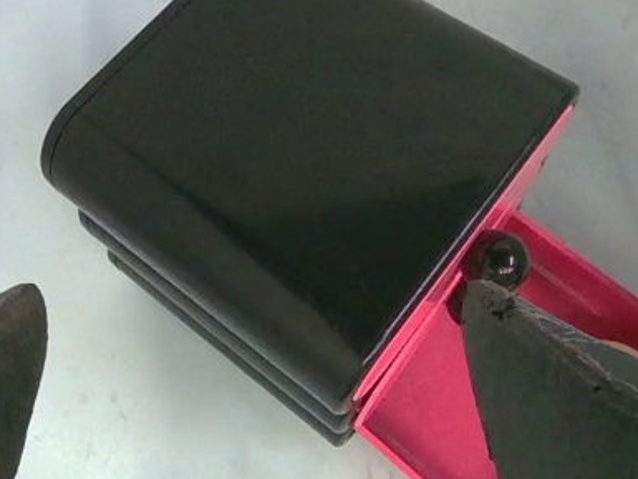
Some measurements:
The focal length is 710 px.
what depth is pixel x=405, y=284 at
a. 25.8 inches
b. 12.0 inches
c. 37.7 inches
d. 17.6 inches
b. 12.0 inches

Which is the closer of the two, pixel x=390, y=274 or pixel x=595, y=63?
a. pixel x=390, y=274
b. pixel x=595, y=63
a. pixel x=390, y=274

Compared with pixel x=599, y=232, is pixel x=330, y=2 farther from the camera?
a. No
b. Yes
a. No

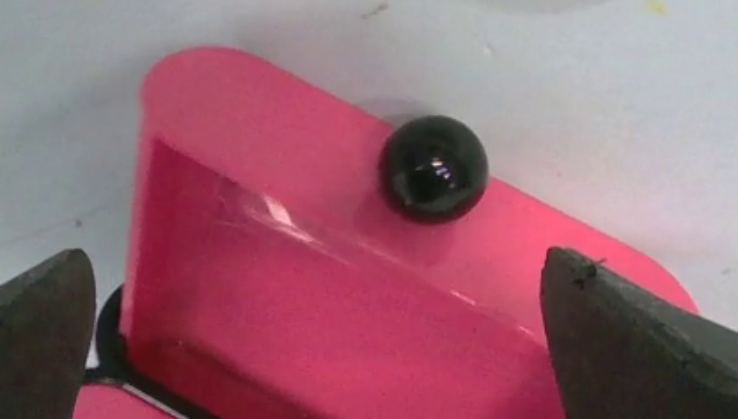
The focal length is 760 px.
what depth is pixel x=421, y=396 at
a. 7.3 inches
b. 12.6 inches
b. 12.6 inches

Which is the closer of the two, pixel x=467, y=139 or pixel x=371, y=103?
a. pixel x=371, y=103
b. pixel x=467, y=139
b. pixel x=467, y=139

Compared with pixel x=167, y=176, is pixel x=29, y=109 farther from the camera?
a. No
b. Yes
b. Yes

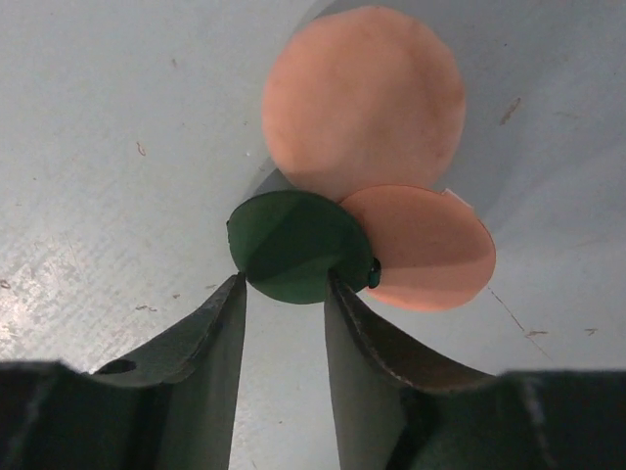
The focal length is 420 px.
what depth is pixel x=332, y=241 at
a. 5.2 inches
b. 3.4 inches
a. 5.2 inches

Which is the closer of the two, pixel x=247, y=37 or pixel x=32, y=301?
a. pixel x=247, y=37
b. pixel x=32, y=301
a. pixel x=247, y=37

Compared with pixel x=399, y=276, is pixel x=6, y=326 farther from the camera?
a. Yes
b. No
a. Yes

